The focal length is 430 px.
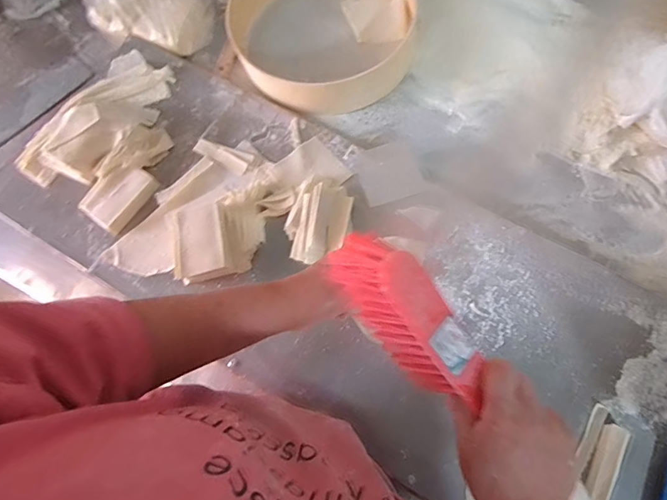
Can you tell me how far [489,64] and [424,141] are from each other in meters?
0.18

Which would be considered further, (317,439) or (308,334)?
(308,334)

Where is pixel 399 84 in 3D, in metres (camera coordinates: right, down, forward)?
(0.110, -0.274, 0.674)

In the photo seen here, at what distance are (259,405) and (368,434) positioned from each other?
183 mm

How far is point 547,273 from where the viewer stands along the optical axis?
0.53 m

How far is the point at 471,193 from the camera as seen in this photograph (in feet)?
1.92

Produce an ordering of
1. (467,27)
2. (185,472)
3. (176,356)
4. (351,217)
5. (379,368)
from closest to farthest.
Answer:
1. (185,472)
2. (176,356)
3. (379,368)
4. (351,217)
5. (467,27)

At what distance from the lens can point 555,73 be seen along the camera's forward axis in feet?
2.05

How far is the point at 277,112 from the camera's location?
0.67 meters

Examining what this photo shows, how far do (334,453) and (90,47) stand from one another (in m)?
0.80

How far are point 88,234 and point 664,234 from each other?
81.4cm

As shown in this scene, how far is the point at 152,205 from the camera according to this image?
0.65m

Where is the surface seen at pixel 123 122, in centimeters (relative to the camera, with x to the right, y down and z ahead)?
(-30.6, -19.2, 66.7)

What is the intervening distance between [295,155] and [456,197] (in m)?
0.25

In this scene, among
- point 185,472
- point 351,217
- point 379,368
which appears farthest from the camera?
point 351,217

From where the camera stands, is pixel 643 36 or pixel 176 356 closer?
pixel 176 356

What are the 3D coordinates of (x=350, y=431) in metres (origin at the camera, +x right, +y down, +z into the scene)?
(0.018, 0.158, 0.388)

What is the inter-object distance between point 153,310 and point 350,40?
557 mm

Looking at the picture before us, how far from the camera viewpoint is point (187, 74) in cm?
73.0

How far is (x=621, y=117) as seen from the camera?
56.5 cm

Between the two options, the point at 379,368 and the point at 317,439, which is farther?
the point at 379,368

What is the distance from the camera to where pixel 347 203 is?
594 millimetres

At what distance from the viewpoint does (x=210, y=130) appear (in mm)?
680
